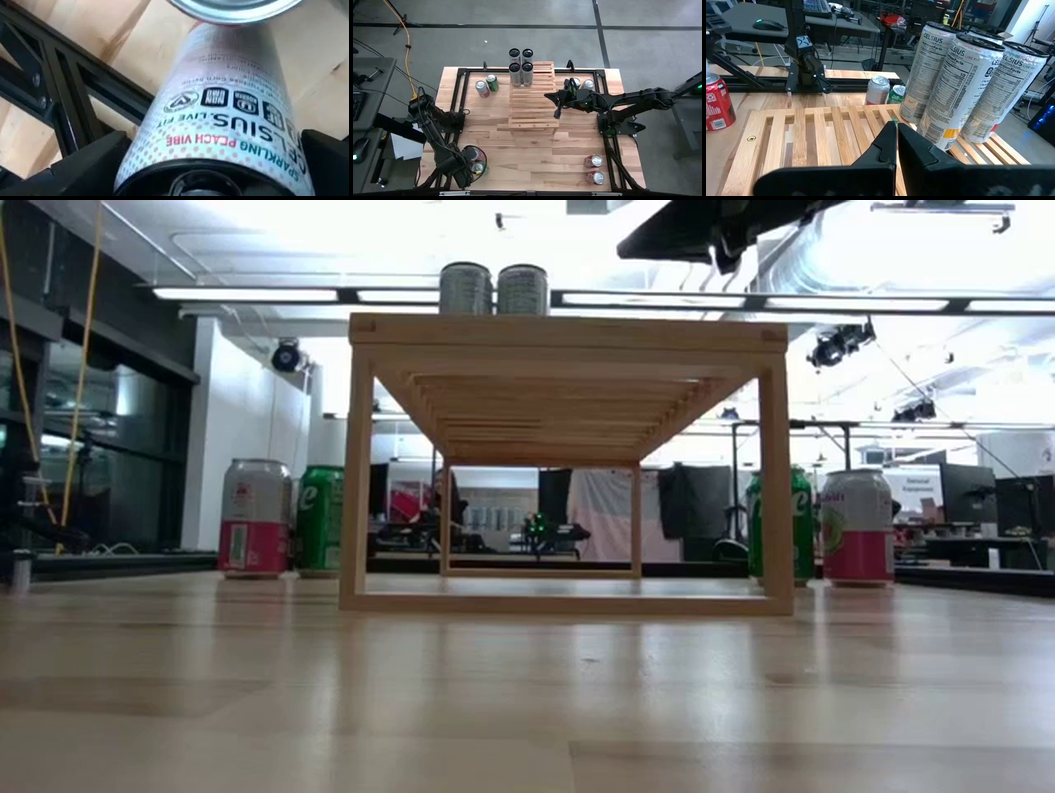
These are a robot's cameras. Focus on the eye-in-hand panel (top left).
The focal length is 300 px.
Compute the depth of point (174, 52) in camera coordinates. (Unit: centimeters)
22.3 cm
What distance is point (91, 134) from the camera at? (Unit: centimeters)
18.3 cm
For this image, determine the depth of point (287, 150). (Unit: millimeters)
79 mm
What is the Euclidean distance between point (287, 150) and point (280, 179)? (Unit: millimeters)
12 mm
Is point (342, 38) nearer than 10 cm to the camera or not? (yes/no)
No
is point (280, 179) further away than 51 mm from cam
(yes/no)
Yes
